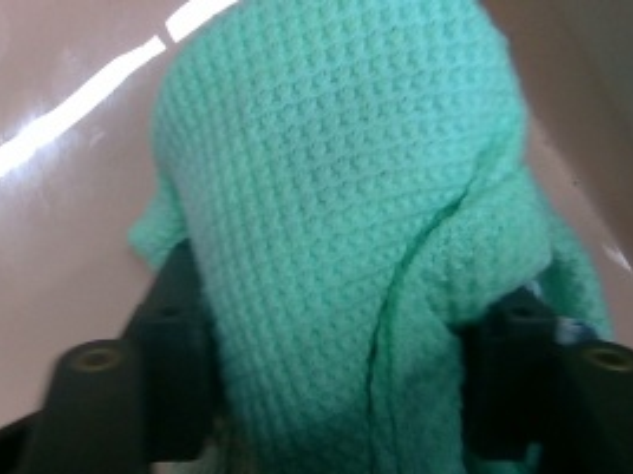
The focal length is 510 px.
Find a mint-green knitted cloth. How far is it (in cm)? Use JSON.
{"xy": [353, 201], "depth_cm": 7.9}
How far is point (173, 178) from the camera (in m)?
0.09
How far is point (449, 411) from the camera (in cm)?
8.2
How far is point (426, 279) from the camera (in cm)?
8.0
